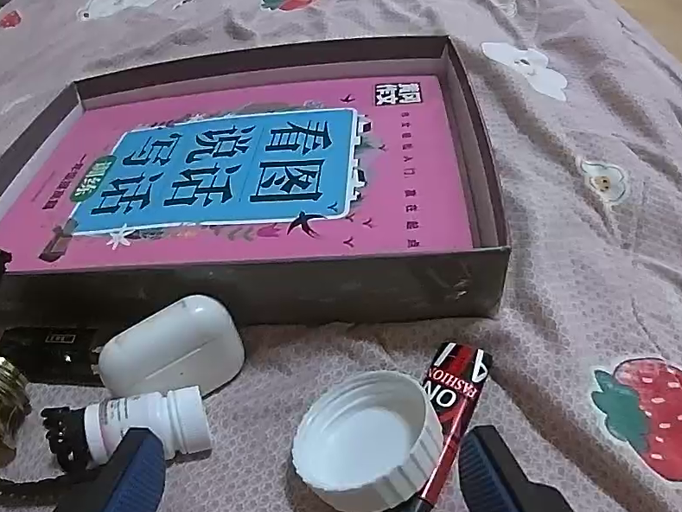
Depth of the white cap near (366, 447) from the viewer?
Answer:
About 17.6 centimeters from the camera.
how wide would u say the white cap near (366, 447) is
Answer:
4.9 centimeters, roughly.
